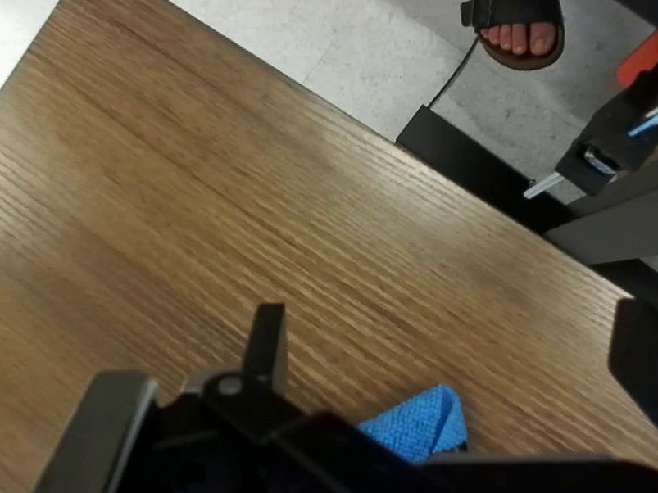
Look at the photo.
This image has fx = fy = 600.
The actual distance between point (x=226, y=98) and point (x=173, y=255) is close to 7.5 centimeters.
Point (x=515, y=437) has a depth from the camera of 24.5 centimeters.
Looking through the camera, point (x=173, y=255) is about 27.1 centimeters away.
